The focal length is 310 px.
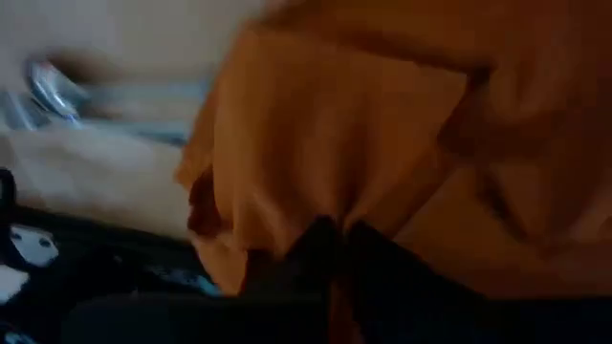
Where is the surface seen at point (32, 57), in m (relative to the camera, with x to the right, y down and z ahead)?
(-0.171, -0.073, 0.189)

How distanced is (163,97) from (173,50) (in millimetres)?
30

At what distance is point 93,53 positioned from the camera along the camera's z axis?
0.177 meters

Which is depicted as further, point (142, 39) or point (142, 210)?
point (142, 210)

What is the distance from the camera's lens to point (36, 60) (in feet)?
0.621

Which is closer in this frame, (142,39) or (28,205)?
(142,39)

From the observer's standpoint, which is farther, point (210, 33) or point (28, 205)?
point (28, 205)

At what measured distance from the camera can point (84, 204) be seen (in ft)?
0.821

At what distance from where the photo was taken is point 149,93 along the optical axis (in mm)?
182

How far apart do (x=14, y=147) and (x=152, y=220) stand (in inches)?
4.61

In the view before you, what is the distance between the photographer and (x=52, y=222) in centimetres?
25.9

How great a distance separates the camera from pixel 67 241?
25.2 cm

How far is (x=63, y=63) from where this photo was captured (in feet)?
0.611

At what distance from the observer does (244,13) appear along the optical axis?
0.148 meters

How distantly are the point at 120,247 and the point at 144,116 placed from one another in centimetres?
11.8

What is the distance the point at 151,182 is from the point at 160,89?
0.238ft

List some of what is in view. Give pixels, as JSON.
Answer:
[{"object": "orange cloth napkin", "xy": [334, 152]}]

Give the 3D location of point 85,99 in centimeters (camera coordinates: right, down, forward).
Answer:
(-14.2, -4.8, 19.5)
